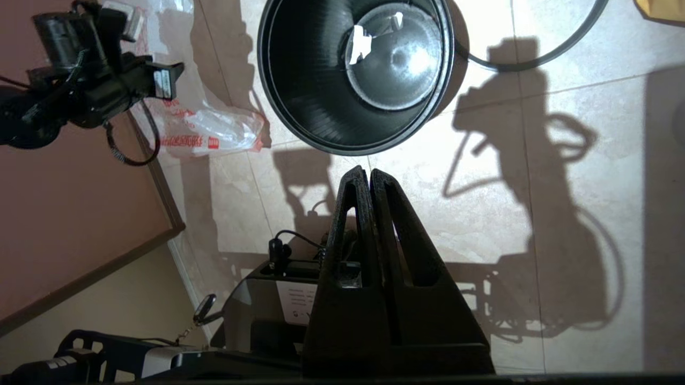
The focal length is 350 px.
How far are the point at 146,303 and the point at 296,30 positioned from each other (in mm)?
854

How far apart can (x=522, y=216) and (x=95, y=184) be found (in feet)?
3.18

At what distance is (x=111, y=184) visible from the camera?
0.87 m

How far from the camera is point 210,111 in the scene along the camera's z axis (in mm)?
721

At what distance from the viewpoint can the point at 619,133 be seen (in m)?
0.59

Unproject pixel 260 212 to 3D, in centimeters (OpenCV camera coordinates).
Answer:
(-22.1, 5.2, 92.2)

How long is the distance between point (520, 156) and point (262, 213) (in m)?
0.62

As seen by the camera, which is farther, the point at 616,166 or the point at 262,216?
the point at 262,216

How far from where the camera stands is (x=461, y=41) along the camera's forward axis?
62.0 cm

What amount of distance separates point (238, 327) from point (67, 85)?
1.698ft

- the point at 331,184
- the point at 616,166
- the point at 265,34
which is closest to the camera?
the point at 265,34

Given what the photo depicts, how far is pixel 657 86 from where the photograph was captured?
0.56m

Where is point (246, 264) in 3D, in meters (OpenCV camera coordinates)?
(-0.281, 0.206, 1.004)

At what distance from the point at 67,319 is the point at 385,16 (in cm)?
92.6

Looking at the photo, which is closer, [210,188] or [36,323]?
[36,323]

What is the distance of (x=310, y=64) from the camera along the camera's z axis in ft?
1.92

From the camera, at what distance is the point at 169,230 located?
39.60 inches

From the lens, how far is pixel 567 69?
0.58 meters

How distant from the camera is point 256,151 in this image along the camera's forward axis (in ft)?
2.58

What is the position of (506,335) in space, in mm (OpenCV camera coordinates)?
(371, 325, 788)

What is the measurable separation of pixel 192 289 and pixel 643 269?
1.16 m

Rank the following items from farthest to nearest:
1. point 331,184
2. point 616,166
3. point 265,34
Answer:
point 331,184
point 616,166
point 265,34

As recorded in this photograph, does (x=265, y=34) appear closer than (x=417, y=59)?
Yes
